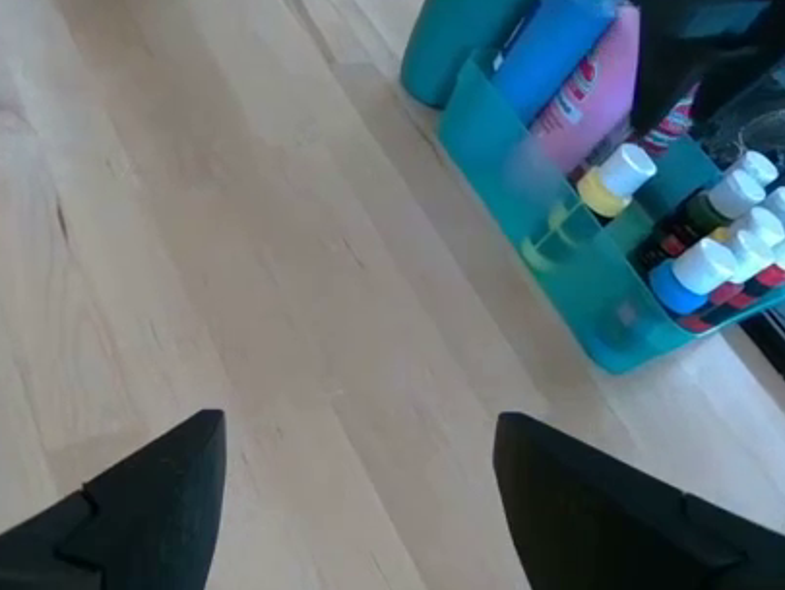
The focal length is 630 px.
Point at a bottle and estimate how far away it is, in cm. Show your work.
Position in the image: (559, 33)
Edges: (526, 22), (576, 62)
Apparent size = √((576 - 526)² + (62 - 22)²) = 64 px
Actual size ≈ 4.3 cm
Depth = focal length · actual size / apparent size = 630 · 4.3 / 64 = 42.3 cm
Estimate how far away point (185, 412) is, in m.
0.305
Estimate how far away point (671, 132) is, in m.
0.449
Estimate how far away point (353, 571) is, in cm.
29.3
